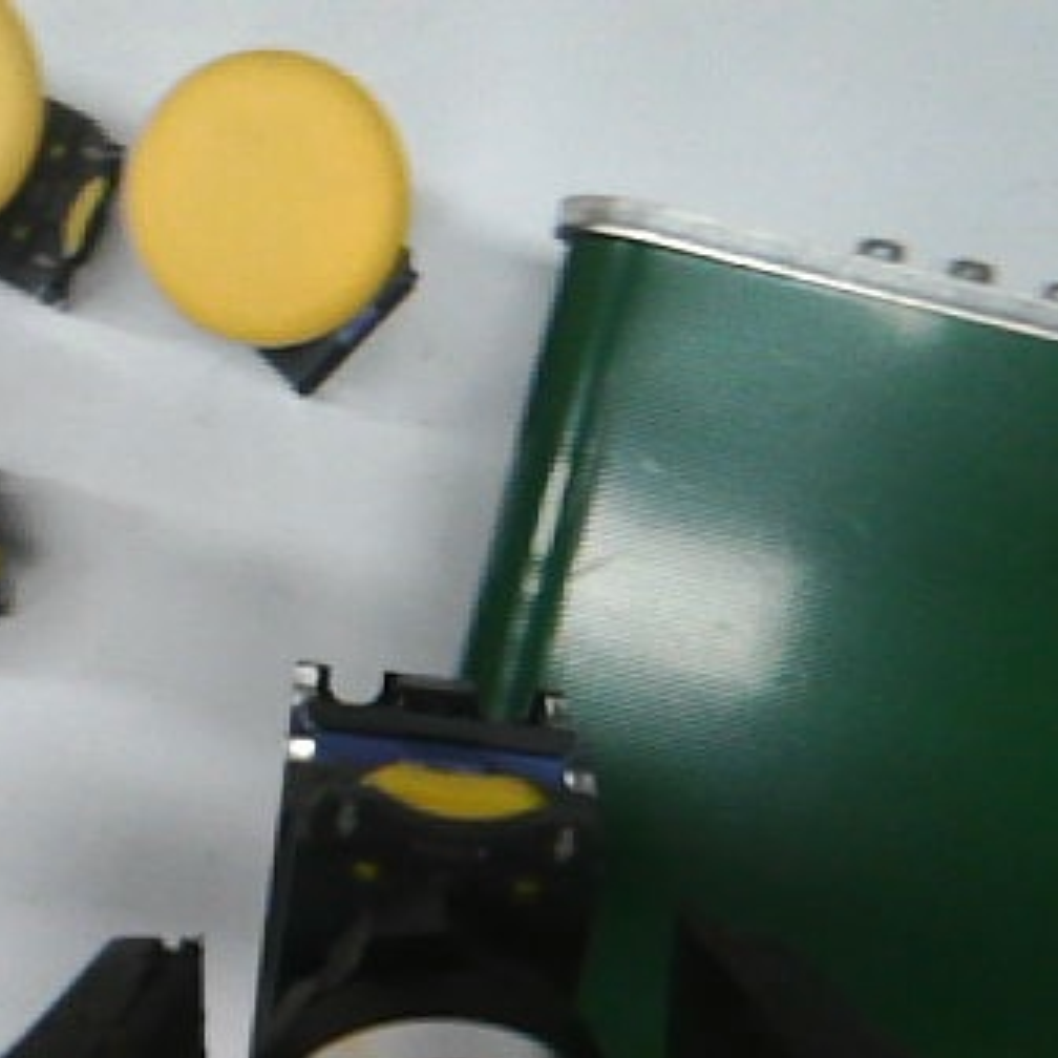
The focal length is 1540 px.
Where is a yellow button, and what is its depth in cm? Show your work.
Location: (262, 187)
Edges: (168, 96), (371, 298)
Span in pixels = sqrt((371 - 168)^2 + (298 - 96)^2) = 286 px
Actual span: about 3.7 cm
Distance = focal length * actual span / span in pixels = 1540 * 3.7 / 286 = 19.9 cm
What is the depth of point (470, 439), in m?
0.284
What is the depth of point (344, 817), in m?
0.129
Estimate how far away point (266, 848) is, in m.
0.293
